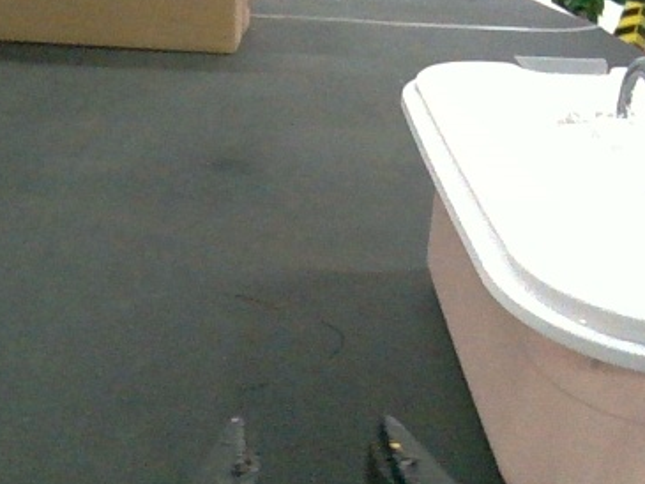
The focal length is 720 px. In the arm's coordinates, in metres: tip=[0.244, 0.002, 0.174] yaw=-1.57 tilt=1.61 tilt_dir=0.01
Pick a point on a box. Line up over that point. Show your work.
Box: pixel (607, 378)
Where the gripper would land: below the image
Gap right in the image ~ 0.136 m
Gap up in the image ~ 0.151 m
Image right, in the arm's axes = (cos(yaw), sin(yaw)) = (cos(-1.57), sin(-1.57)) = (0.001, -1.000)
Image up, in the arm's axes = (-sin(yaw), cos(yaw)) = (1.000, 0.001)
Move = gap right * image right + gap up * image up = 0.136 * (0.001, -1.000) + 0.151 * (1.000, 0.001) = (0.151, -0.136) m
New position = tip + move = (0.244, 0.002) + (0.151, -0.136) = (0.395, -0.134) m
Length of the move = sqrt(0.151**2 + (-0.136)**2) = 0.203 m
Already lined up (within 0.02 m)? 0.203 >= 0.02, so no
